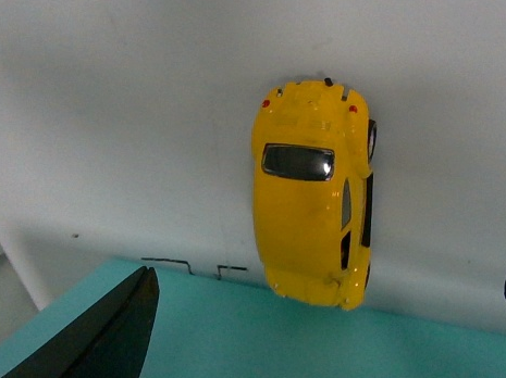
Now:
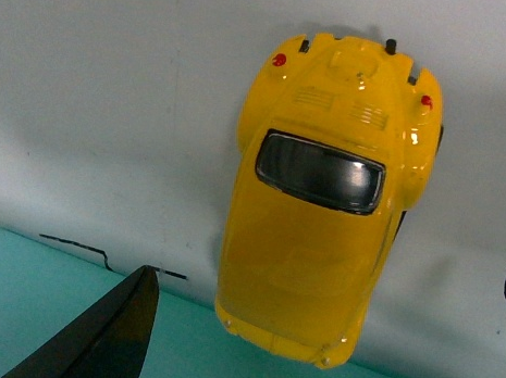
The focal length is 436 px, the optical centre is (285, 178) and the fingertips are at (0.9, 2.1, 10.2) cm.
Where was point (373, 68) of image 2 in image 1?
[318, 97]
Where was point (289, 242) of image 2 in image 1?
[290, 210]
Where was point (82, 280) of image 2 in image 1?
[171, 286]
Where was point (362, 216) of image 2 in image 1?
[326, 182]
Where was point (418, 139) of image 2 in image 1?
[355, 131]
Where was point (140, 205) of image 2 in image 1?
[205, 221]
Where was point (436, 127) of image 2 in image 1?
[364, 122]
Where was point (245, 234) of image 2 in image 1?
[265, 211]
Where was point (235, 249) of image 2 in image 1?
[260, 223]
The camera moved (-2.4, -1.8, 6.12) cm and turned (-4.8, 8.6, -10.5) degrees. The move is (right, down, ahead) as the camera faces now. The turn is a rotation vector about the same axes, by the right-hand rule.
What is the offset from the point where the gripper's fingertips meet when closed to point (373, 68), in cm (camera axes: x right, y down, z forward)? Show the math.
Same point in image 1: (318, 97)
Lens distortion: small
Without the rotation = (318, 97) rotated by (4.8, -8.6, 10.5) degrees = (271, 60)
Shift in x = 271 - 373 = -102 px
Pixels from centre = 271 - 285 = -14 px
Depth = (focal length × move right - pixels from centre × move ahead) / shift = (436 × (-2.4) - (-14) × 6.12) / (-102) = (-1046.4 - (-85.68)) / (-102) = -960.72 / (-102) = 9.4 cm
Right of the camera = (x - centre x) × depth / focal length = (373 - 285) × 9.4 / 436 = 1.9 cm
Down from the camera = (y - centre y) × depth / focal length = (68 - 178) × 9.4 / 436 = -2.4 cm
Offset = (right, down, depth) - fingertips = (1.9, -2.4, 9.4) - (0.9, 2.1, 10.2) = (1.0, -4.5, -0.8) cm
Between the fingers? no
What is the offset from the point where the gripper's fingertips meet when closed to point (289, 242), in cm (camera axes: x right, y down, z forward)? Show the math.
Same point in image 1: (290, 210)
Lens distortion: small
Without the rotation = (290, 210) rotated by (4.8, -8.6, 10.5) degrees = (222, 168)
Shift in y = 168 - 242 = -74 px
Pixels from centre = 168 - 178 = -10 px
Depth = (focal length × move down - pixels from centre × move ahead) / shift = (436 × (-1.8) - (-10) × 6.12) / (-74) = (-784.8 - (-61.2)) / (-74) = -723.6 / (-74) = 9.8 cm
Right of the camera = (x - centre x) × depth / focal length = (289 - 285) × 9.8 / 436 = 0.1 cm
Down from the camera = (y - centre y) × depth / focal length = (242 - 178) × 9.8 / 436 = 1.4 cm
Offset = (right, down, depth) - fingertips = (0.1, 1.4, 9.8) - (0.9, 2.1, 10.2) = (-0.8, -0.7, -0.4) cm
Between the fingers? yes
